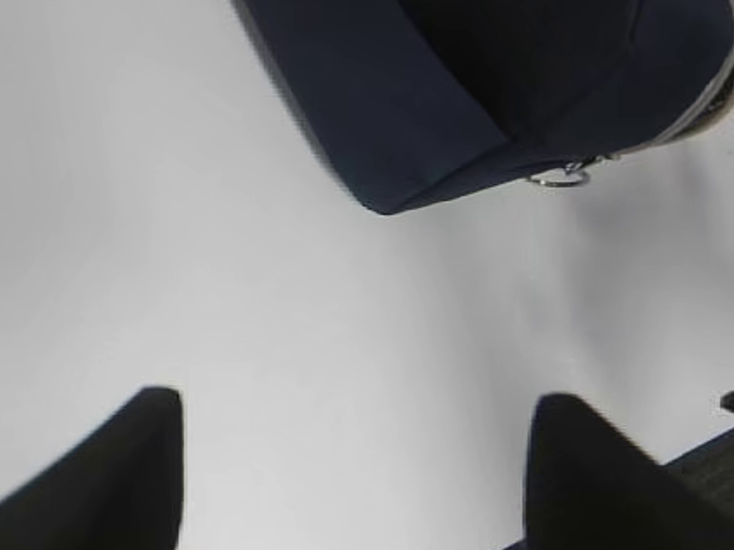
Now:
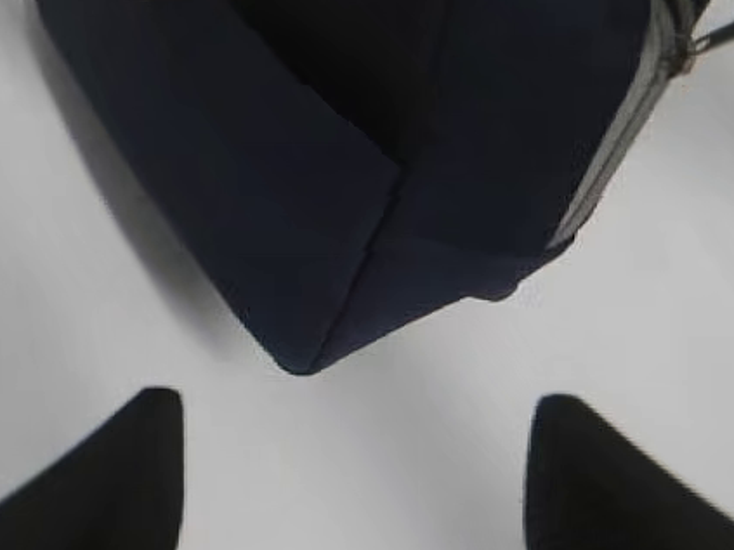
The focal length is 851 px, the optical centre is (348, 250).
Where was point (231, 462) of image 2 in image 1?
[287, 237]
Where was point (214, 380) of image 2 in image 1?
[285, 162]
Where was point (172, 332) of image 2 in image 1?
[256, 110]
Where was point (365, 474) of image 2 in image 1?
[400, 274]
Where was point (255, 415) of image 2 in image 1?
[316, 201]
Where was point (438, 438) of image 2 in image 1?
[471, 258]
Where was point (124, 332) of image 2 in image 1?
[213, 100]
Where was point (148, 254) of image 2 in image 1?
[247, 31]
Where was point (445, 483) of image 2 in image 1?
[467, 298]
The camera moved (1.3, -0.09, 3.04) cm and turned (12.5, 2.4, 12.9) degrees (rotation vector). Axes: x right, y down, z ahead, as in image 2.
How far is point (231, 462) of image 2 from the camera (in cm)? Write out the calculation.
Same point in image 1: (287, 237)
Lens distortion: small
Corrected for the turn = (287, 237) rotated by (-12.5, -2.4, -12.9) degrees = (269, 442)
Shift in x = 269 − 231 = 38 px
Pixels from centre = 269 − 348 = -79 px
Depth = (focal length × move right − pixels from centre × move ahead) ÷ shift = (851 × 1.3 − (-79) × 3.04) ÷ 38 = (1106.3 − (-240.16)) ÷ 38 = 1346.46 ÷ 38 = 35.4 cm
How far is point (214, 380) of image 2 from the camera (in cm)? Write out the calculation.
Same point in image 1: (285, 162)
Lens distortion: small
Corrected for the turn = (285, 162) rotated by (-12.5, -2.4, -12.9) degrees = (252, 367)
Shift in x = 252 − 214 = 38 px
Pixels from centre = 252 − 348 = -96 px
Depth = (focal length × move right − pixels from centre × move ahead) ÷ shift = (851 × 1.3 − (-96) × 3.04) ÷ 38 = (1106.3 − (-291.84)) ÷ 38 = 1398.14 ÷ 38 = 36.8 cm
